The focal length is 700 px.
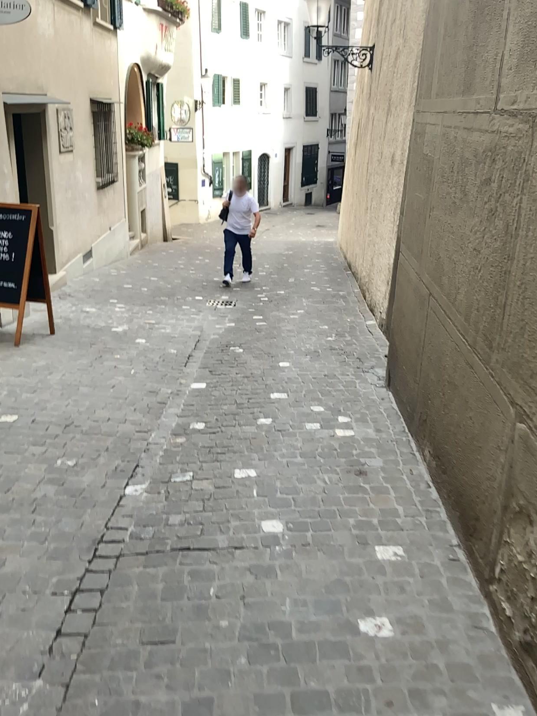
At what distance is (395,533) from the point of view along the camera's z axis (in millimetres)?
2884

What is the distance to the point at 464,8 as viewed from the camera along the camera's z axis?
317cm

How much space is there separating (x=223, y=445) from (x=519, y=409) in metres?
1.97

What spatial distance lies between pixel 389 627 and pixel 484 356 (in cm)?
102

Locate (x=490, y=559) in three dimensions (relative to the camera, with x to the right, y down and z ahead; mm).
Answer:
(753, 683, 2378)

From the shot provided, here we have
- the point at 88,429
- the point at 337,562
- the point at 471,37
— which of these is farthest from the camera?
the point at 88,429

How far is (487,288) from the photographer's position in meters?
2.59

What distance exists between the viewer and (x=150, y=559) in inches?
106

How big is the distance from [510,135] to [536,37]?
1.14ft

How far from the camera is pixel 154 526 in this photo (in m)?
2.92

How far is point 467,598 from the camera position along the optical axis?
8.00ft

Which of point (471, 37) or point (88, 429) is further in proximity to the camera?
point (88, 429)

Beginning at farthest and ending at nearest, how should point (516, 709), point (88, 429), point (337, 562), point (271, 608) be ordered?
1. point (88, 429)
2. point (337, 562)
3. point (271, 608)
4. point (516, 709)

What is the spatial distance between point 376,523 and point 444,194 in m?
1.61

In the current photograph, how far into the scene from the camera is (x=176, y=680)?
205 cm

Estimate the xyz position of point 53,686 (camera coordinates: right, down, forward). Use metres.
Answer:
(-0.61, 0.93, 2.03)

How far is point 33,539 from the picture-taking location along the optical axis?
2.80 m

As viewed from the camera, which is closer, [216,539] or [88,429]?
[216,539]

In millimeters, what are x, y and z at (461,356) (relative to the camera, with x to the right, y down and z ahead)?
(823, -4, 2959)

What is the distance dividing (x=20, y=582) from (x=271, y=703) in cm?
106

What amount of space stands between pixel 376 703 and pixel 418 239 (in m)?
2.79

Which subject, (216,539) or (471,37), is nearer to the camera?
(216,539)

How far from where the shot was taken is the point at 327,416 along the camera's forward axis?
169 inches
